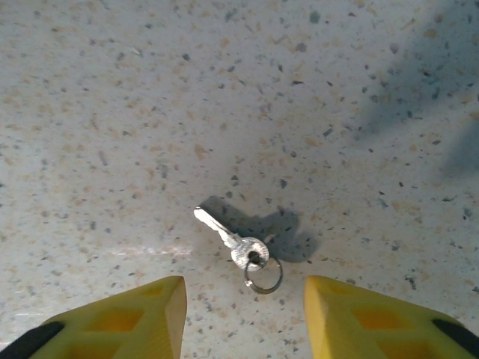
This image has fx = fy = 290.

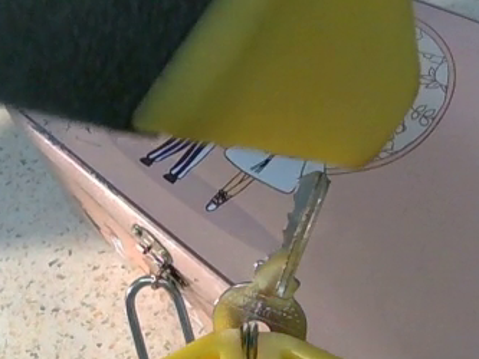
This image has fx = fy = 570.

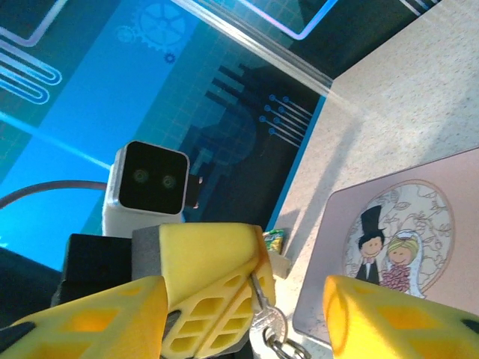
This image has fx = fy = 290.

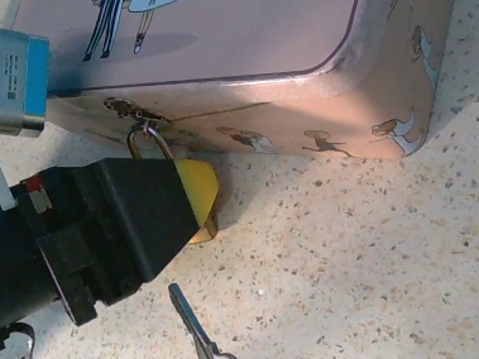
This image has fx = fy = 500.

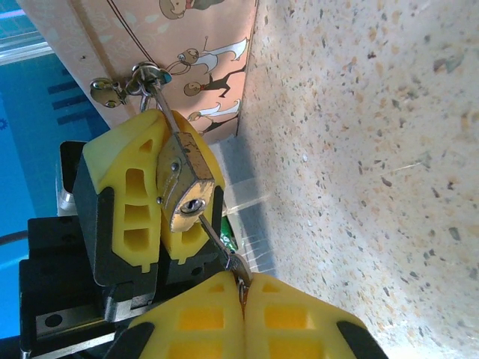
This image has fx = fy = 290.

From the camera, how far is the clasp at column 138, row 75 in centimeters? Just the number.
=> 13.4
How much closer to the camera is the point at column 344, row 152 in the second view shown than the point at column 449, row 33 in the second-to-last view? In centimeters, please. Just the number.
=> 16.9
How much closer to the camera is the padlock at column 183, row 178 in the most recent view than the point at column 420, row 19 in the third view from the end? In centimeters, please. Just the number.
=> 45.9
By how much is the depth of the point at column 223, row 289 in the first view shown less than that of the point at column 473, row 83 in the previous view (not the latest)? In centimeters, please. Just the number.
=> 10.4
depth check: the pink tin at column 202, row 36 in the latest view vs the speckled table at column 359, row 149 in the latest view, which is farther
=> pink tin
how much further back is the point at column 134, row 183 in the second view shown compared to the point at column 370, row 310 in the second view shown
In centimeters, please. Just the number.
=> 4.9
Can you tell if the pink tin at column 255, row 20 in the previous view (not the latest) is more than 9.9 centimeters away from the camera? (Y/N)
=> Y
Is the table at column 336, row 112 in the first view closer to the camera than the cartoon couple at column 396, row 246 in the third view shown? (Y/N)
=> Y
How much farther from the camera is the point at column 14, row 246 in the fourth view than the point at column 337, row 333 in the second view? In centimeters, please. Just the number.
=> 3.5
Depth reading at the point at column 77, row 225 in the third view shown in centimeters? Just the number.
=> 66.0
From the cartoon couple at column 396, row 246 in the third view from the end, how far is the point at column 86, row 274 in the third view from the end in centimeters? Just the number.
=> 23.6
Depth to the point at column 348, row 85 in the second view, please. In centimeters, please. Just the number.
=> 6.3
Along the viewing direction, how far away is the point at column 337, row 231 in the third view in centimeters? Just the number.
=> 33.8
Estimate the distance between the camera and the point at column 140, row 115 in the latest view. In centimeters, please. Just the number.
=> 12.3
